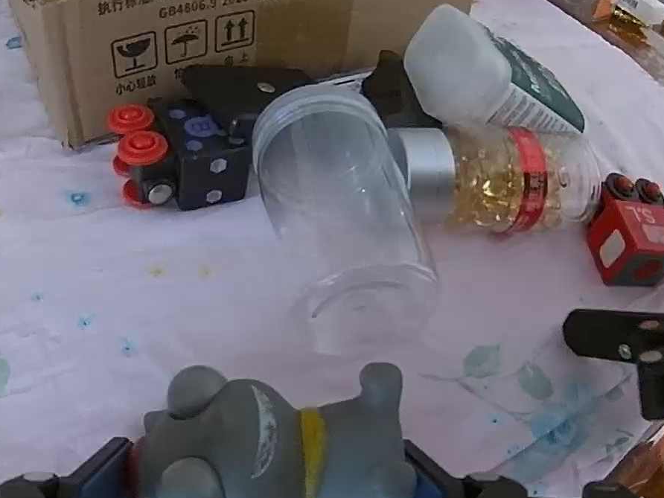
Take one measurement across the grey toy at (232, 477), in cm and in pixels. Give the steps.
Actual span ≈ 6.4 cm
Opposite edges: (133, 479), (415, 474)
Span in pixels = √((415 − 133)² + (479 − 474)²) = 282 px
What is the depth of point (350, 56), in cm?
27.2
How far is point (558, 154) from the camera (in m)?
0.20
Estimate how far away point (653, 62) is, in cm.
39.1
